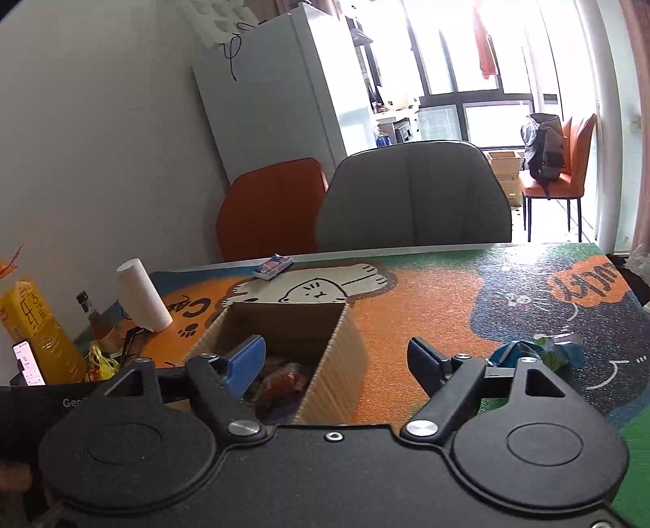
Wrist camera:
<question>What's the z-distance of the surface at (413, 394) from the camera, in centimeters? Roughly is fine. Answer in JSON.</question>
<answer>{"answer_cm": 29}</answer>
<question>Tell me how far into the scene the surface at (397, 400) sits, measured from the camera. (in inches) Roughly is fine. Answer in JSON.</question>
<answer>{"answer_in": 11}</answer>
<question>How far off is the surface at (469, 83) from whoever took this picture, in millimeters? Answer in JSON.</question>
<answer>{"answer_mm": 2370}</answer>
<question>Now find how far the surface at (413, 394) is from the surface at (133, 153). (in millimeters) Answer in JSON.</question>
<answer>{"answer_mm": 1027}</answer>
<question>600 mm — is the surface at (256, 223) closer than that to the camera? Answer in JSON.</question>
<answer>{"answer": false}</answer>
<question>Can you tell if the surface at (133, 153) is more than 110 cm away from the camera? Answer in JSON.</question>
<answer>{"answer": false}</answer>
